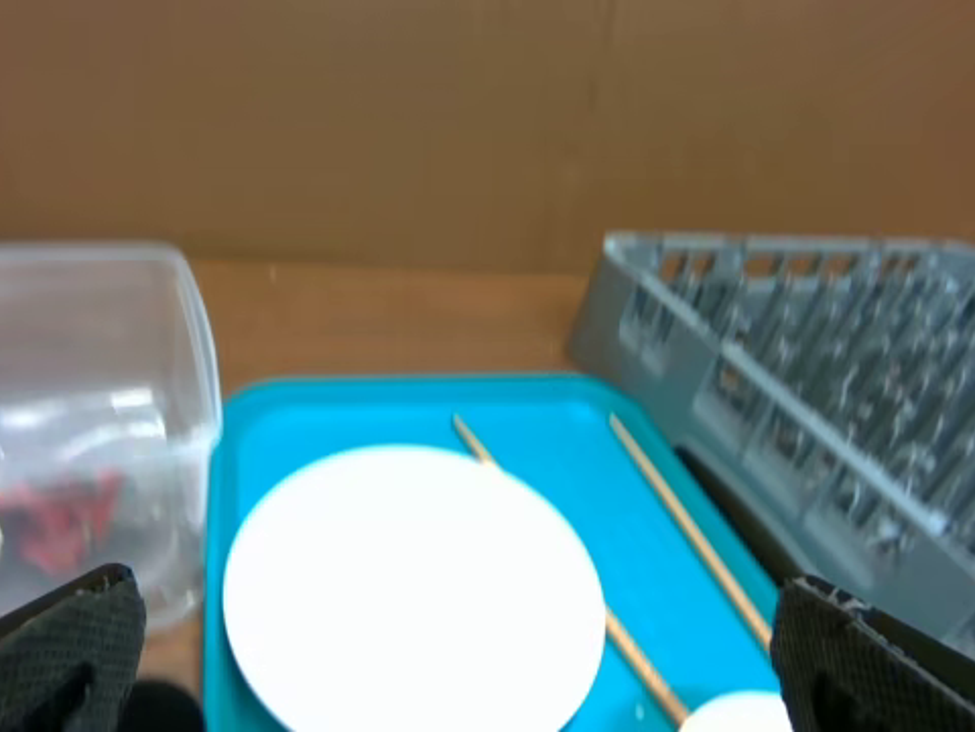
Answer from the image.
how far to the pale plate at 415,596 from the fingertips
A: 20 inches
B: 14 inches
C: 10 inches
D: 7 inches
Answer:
C: 10 inches
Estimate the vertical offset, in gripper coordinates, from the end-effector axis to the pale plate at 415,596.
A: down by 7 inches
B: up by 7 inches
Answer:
A: down by 7 inches
